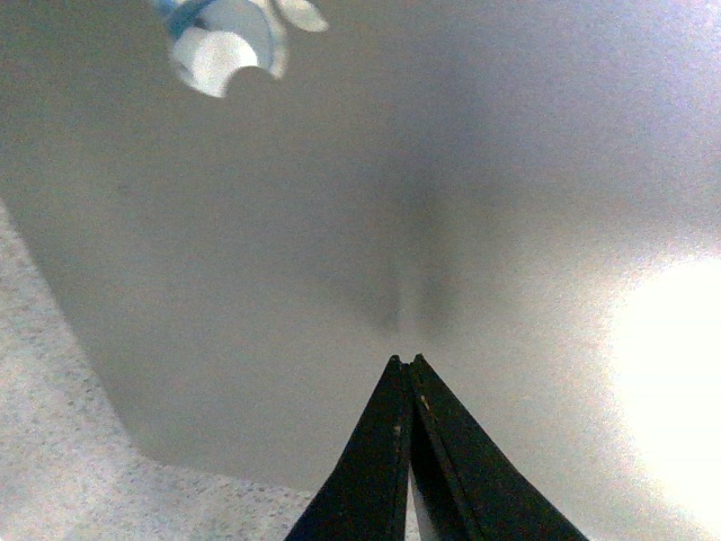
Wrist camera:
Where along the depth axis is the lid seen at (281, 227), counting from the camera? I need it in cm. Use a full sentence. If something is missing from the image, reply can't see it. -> Along the camera's viewing axis, the lid seen at (281, 227) is 11.3 centimetres out.
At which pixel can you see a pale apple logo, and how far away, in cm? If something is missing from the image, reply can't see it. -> (231, 38), 9.6 centimetres
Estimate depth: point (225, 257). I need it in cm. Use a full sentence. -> In this image, the depth of point (225, 257) is roughly 12.4 centimetres.
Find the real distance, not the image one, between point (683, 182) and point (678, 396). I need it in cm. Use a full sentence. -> In the real scene, point (683, 182) and point (678, 396) are separated by 4.8 centimetres, point to point.
